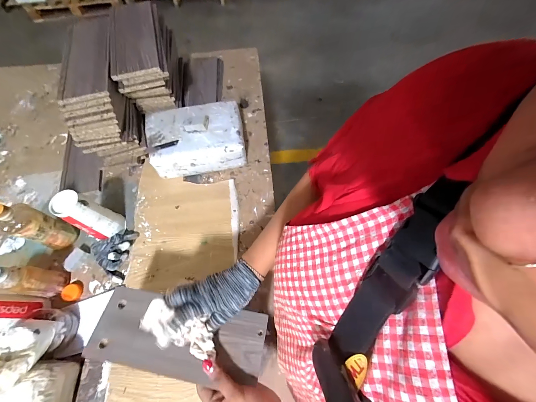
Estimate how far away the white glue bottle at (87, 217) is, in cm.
59.3
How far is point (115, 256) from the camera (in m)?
0.596
